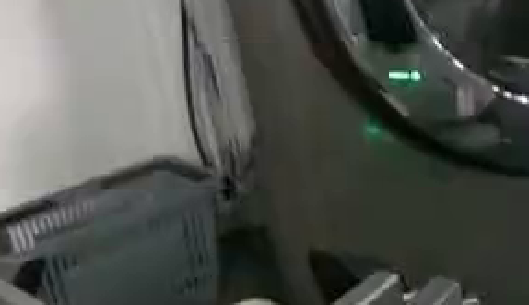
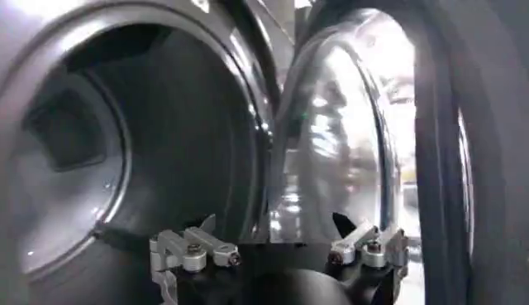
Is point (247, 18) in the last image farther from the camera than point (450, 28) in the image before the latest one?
No
